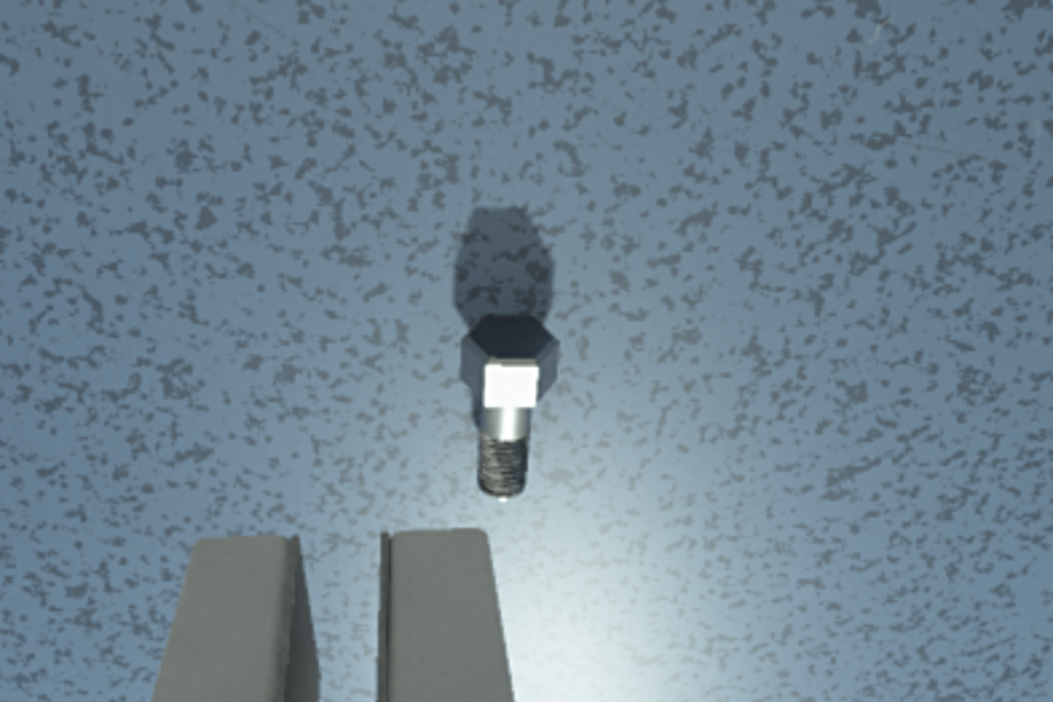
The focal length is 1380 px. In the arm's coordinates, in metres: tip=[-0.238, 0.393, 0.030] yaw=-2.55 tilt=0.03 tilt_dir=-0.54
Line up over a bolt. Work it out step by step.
Bolt: at (507, 392)
Where the gripper would land: (385, 96)
Gap right in the image ≈ 0.015 m
Gap up in the image ≈ -0.040 m
Image right, in the arm's axes = (cos(yaw), sin(yaw)) = (cos(-2.55), sin(-2.55)) = (-0.830, -0.558)
Image up, in the arm's axes = (-sin(yaw), cos(yaw)) = (0.558, -0.830)
Move = gap right × image right + gap up × image up = 0.015 × (-0.830, -0.558) + (-0.040) × (0.558, -0.830) = (-0.035, 0.025) m
Target = tip + move = (-0.238, 0.393) + (-0.035, 0.025) = (-0.273, 0.418) m
Length of the move = √((-0.035)² + 0.025²) = 0.043 m
Lined up before moving (within 0.02 m)? 0.043 ≥ 0.02, so no
